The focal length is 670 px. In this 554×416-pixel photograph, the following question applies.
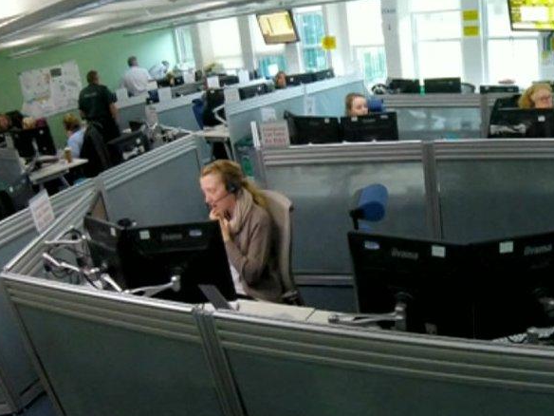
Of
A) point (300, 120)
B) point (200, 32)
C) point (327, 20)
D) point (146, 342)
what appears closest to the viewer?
point (146, 342)

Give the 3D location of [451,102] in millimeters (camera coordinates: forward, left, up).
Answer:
(6954, -1818, 1105)

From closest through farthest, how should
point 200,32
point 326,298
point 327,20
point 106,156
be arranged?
1. point 326,298
2. point 106,156
3. point 327,20
4. point 200,32

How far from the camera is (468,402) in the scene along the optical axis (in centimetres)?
195

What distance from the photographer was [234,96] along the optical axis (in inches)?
325

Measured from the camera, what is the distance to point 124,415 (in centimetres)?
294

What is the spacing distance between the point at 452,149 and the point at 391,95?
120 inches

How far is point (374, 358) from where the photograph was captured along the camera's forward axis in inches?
79.4

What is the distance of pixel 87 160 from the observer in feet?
25.6

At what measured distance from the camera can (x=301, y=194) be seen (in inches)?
198

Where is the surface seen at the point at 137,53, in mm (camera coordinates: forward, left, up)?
(15562, 3171, 3507)

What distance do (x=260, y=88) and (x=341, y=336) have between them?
8172 mm

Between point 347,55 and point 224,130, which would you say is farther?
point 347,55

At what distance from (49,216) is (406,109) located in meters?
4.59

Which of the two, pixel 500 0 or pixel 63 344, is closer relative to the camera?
pixel 63 344

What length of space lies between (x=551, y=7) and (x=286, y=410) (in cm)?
742

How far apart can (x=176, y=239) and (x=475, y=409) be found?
1496mm

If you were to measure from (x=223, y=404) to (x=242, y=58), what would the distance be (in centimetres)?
1337

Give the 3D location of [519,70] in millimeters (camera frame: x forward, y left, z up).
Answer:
(11092, -4056, 2295)

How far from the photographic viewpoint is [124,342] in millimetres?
2630

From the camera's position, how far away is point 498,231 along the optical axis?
469 cm

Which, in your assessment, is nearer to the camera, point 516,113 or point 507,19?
point 516,113

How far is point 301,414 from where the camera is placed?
90.8 inches
